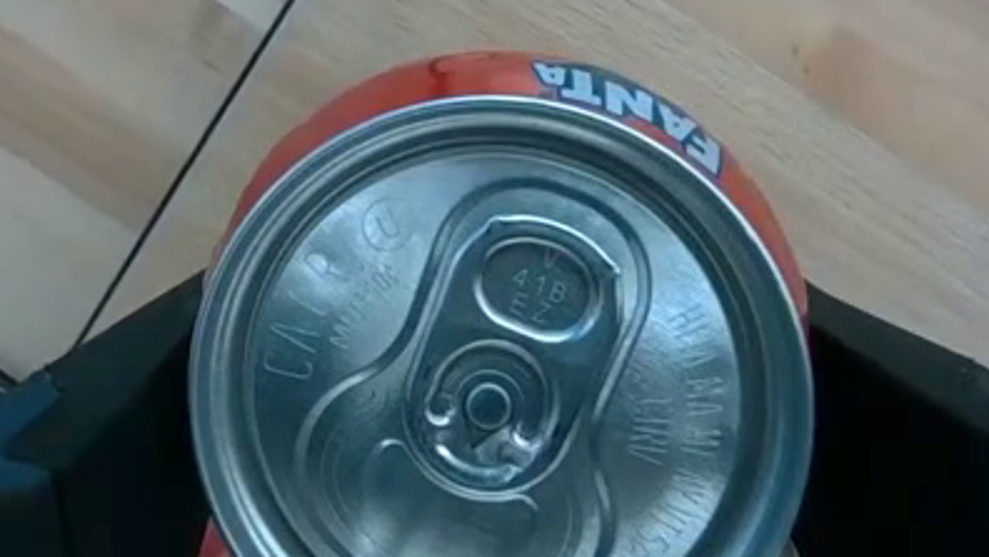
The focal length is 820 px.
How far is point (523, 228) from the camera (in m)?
0.071
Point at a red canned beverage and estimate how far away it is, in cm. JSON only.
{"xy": [505, 378], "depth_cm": 7.1}
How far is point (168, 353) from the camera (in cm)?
8.0
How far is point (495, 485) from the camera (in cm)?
7.1
